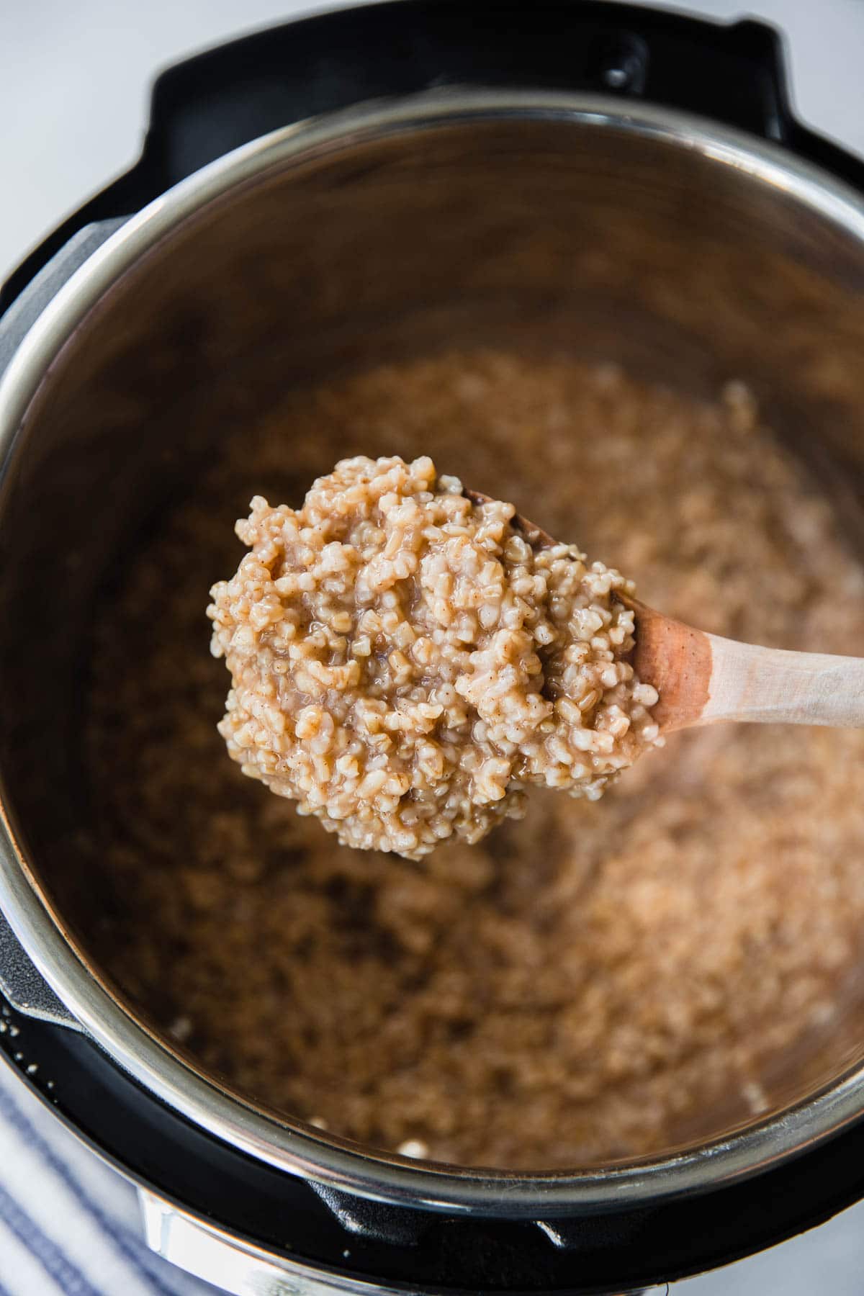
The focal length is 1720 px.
the scoop of oatmeal breadth: 0.06 meters
